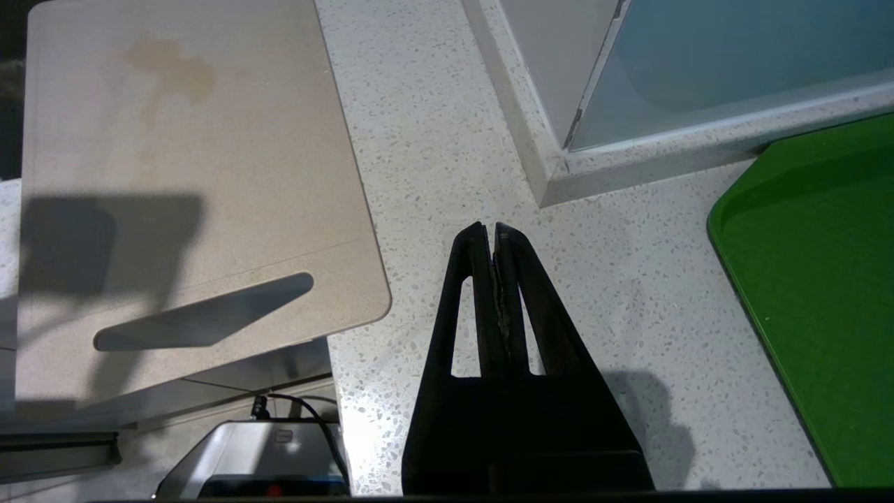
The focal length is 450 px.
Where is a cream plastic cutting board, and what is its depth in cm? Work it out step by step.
Pixel: (195, 174)
Edges: (22, 205), (367, 205)
Span in pixels = 367 − 22 = 345 px
Physical span ≈ 27.0 cm
Distance from the camera = focal length × physical span ÷ span in pixels = 450 × 27.0 ÷ 345 = 35.2 cm
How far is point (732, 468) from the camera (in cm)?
27.5
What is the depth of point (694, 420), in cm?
28.5
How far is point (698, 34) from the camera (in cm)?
22.7
